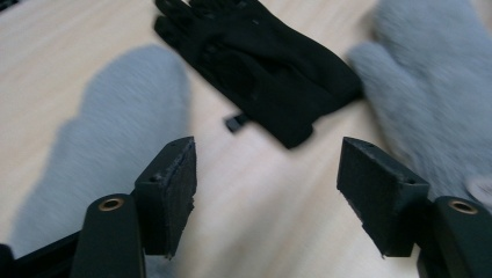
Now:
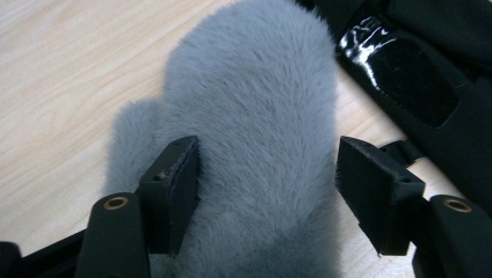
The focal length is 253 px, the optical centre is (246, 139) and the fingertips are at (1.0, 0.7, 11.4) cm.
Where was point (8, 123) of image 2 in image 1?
out of view
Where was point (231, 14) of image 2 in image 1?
[124, 57]
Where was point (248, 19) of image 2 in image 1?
[134, 59]
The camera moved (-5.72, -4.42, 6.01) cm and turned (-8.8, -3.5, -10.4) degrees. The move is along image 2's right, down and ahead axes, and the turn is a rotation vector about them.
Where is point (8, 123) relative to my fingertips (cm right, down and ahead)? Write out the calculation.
Same point in image 1: out of view, so can't triangulate
Depth ~ 13.6 cm
Right of the camera = (x - centre x) * depth / focal length = (8 - 246) * 13.6 / 253 = -12.8 cm
Down from the camera = (y - centre y) * depth / focal length = (123 - 139) * 13.6 / 253 = -0.9 cm
Offset = (right, down, depth) - fingertips = (-12.8, -0.9, 13.6) - (1.0, 0.7, 11.4) = (-13.8, -1.6, 2.2) cm
Is that point where the fingertips would close? no
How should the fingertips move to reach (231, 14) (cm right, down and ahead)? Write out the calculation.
Same point in image 1: (124, 57)
Lens distortion: small
Without the rotation = (124, 57) rotated by (8.8, 3.5, 10.4) degrees = (156, -6)
Disparity in x = 156 - 231 = -75 px
Pixels from centre = 156 - 246 = -90 px
Depth = (focal length * move right - pixels from centre * move ahead) / disparity = (253 * (-5.72) - (-90) * 6.01) / (-75) = (-1447.16 - (-540.9)) / (-75) = -906.26 / (-75) = 12.1 cm
Right of the camera = (x - centre x) * depth / focal length = (231 - 246) * 12.1 / 253 = -0.7 cm
Down from the camera = (y - centre y) * depth / focal length = (14 - 139) * 12.1 / 253 = -6.0 cm
Offset = (right, down, depth) - fingertips = (-0.7, -6.0, 12.1) - (1.0, 0.7, 11.4) = (-1.7, -6.7, 0.7) cm
Is that point where the fingertips would close? no
